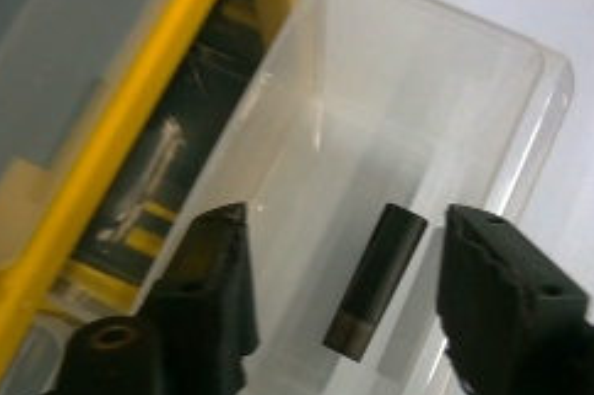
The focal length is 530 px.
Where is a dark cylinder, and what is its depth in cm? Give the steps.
Location: (379, 280)
Edges: (342, 355), (409, 210)
Size in the image = sqrt((409 - 342)**2 + (355 - 210)**2) = 160 px
True size ~ 5.9 cm
Distance from the camera = focal length * true size / size in the image = 530 * 5.9 / 160 = 19.5 cm
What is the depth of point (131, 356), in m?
0.07
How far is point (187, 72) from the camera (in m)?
0.24
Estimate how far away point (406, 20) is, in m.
0.16
